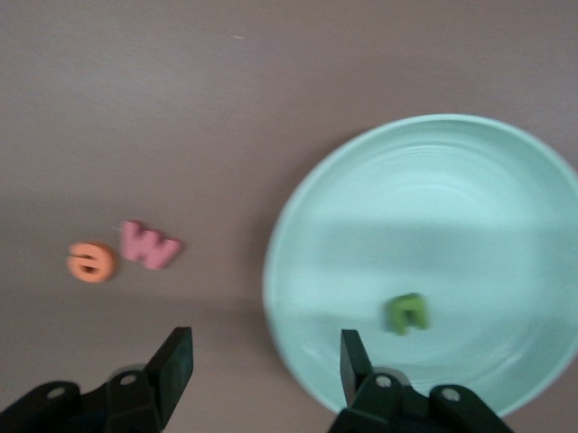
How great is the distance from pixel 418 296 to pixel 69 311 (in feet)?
0.769

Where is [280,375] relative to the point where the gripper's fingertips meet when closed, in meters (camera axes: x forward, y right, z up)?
(0.079, 0.003, -0.051)

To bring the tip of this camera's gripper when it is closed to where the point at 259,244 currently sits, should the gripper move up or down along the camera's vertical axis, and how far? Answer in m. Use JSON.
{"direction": "up", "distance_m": 0.042}

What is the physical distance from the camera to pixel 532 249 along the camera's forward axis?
221mm

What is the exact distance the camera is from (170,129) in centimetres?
21.5

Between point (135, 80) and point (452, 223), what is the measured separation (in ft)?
0.705

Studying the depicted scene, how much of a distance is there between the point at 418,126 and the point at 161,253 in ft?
0.572

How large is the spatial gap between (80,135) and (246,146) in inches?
4.07

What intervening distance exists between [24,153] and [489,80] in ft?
0.959

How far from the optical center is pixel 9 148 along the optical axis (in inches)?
8.55

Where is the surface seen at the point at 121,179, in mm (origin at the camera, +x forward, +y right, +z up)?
(220, -108, 25)

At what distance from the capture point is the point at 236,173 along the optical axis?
220 millimetres

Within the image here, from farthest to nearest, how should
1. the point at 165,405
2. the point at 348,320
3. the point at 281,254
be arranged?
the point at 348,320 → the point at 281,254 → the point at 165,405

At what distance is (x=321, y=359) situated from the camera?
227 millimetres

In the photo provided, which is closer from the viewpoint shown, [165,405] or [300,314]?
[165,405]

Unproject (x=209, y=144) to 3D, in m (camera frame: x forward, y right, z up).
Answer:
(0.217, -0.050, 0.045)

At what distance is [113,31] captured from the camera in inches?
8.11

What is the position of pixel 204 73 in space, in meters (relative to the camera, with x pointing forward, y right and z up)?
(0.210, -0.052, 0.087)

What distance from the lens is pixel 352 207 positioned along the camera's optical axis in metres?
0.217

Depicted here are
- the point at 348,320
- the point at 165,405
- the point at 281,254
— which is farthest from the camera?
the point at 348,320

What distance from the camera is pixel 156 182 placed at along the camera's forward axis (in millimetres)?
221

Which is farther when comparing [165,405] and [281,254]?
[281,254]

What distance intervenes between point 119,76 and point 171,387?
0.180 metres

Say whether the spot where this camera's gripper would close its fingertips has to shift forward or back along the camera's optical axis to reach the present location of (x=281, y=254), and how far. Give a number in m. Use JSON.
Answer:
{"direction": "forward", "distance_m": 0.039}

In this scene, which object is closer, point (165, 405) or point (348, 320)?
point (165, 405)

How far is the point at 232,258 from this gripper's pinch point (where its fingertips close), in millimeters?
78

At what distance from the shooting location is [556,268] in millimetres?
219
